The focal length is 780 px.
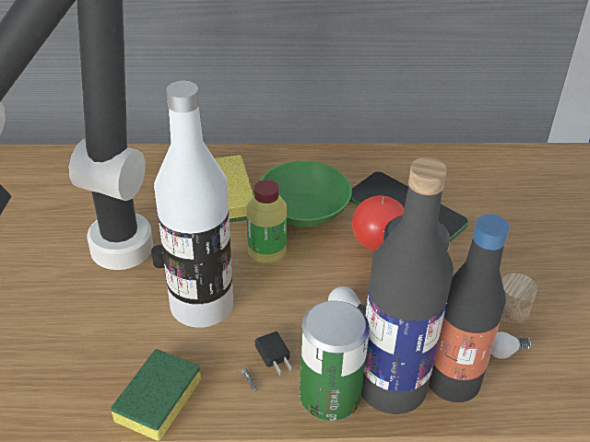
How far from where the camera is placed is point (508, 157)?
1.167 metres

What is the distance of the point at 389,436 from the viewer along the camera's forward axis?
2.639 feet

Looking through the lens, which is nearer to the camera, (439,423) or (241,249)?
(439,423)

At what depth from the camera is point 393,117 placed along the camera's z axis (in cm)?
138.0

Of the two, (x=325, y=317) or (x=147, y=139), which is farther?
(x=147, y=139)

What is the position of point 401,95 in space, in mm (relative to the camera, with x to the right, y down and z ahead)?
(185, -218, 1350)

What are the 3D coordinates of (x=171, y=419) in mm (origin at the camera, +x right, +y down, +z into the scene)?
(-128, 206, 807)

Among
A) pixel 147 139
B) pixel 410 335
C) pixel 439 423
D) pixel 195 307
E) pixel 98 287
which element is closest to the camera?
pixel 410 335

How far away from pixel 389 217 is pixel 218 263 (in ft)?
0.778

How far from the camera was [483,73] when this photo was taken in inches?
52.18

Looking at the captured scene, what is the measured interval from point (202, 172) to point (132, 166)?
0.156 m

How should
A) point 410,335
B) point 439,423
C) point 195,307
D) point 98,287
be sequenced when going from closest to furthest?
1. point 410,335
2. point 439,423
3. point 195,307
4. point 98,287

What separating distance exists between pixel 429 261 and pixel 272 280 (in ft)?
1.033

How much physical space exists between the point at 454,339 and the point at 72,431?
402 millimetres

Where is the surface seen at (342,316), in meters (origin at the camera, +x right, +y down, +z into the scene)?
(0.047, 0.094, 0.765)

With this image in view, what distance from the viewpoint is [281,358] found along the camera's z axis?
0.865 metres

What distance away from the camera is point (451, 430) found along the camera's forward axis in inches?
31.94

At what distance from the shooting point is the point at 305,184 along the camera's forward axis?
1.090m

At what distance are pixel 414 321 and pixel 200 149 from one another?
268 millimetres

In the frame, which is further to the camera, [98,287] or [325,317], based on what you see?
[98,287]

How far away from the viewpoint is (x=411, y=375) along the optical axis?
78.1cm

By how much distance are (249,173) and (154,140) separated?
1.110ft

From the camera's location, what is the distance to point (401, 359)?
763 millimetres
